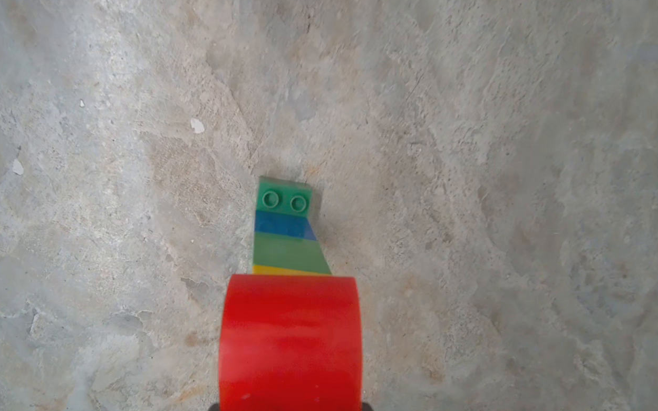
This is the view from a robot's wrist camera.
I'm trying to tell which is farther from the camera, point [346, 312] or point [408, 340].
Answer: point [408, 340]
Who's farther from the camera here, point [567, 214] or point [265, 403]?
Answer: point [567, 214]
Is it more than 22 in from the camera to point [466, 209]?
Answer: no
